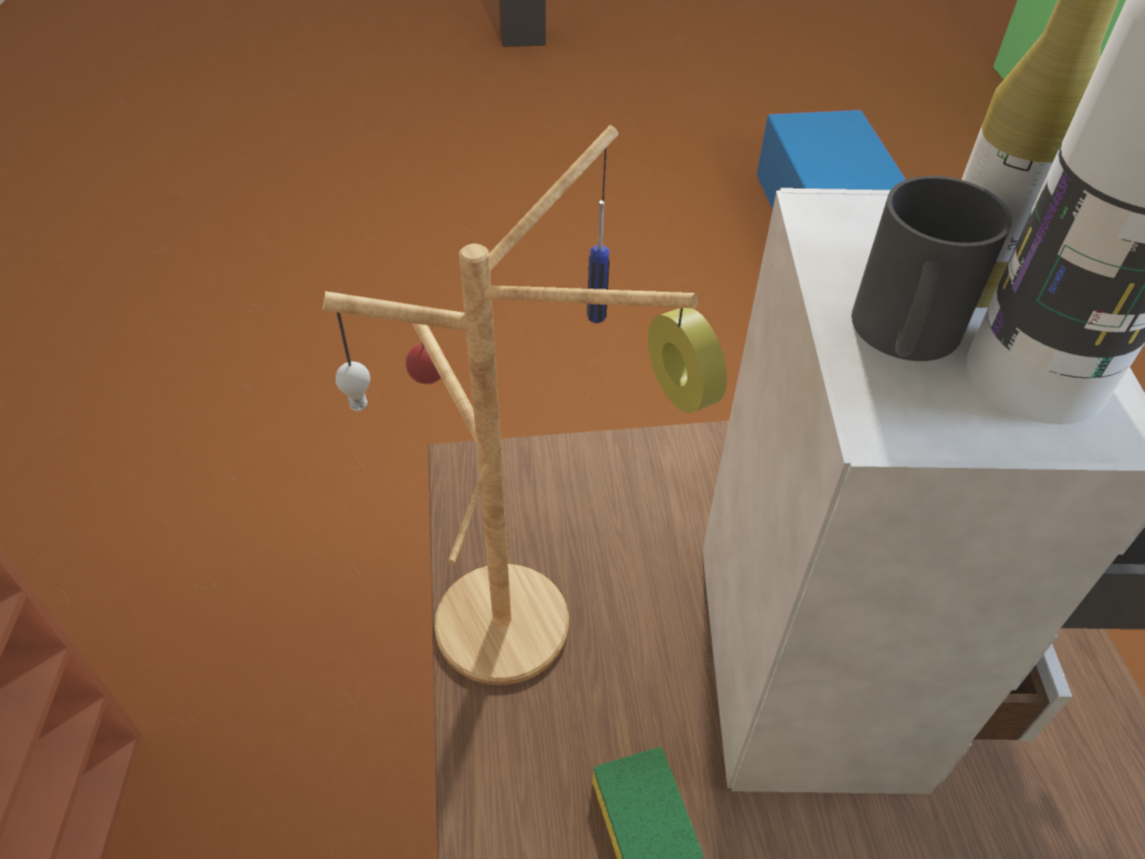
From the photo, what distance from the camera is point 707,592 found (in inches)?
42.07

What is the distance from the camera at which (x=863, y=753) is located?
85.1 centimetres

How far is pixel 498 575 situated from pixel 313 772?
97.5cm

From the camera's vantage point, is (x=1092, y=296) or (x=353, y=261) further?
(x=353, y=261)

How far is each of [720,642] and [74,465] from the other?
5.887 ft

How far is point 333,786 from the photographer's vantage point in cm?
168.0

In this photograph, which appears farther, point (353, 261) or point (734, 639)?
point (353, 261)

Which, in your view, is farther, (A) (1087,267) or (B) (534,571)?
(B) (534,571)

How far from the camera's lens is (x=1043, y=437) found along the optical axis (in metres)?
0.57

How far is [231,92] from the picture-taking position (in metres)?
3.37

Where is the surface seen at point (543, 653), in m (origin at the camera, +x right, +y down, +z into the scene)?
(-0.031, 0.242, 1.002)

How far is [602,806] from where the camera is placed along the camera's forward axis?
0.89 metres

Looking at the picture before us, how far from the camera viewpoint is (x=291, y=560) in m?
2.01

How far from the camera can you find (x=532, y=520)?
1.14 meters

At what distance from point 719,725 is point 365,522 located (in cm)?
127.8

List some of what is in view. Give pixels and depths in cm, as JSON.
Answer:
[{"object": "ball", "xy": [422, 366], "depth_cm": 93.0}]

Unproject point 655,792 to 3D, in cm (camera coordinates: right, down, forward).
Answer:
(7.9, 34.5, 88.2)

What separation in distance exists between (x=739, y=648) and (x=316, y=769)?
1119mm
